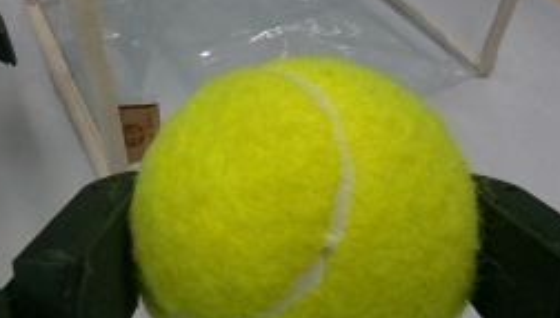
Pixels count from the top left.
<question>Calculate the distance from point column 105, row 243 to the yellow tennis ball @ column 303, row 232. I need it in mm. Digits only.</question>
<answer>31</answer>
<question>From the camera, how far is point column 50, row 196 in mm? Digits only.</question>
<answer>245</answer>
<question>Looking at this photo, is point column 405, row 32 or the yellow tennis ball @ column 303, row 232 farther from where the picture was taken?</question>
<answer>point column 405, row 32</answer>
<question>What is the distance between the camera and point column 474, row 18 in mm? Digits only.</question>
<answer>315</answer>
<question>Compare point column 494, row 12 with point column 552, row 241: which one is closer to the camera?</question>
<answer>point column 552, row 241</answer>
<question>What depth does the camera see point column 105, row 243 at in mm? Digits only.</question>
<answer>71</answer>
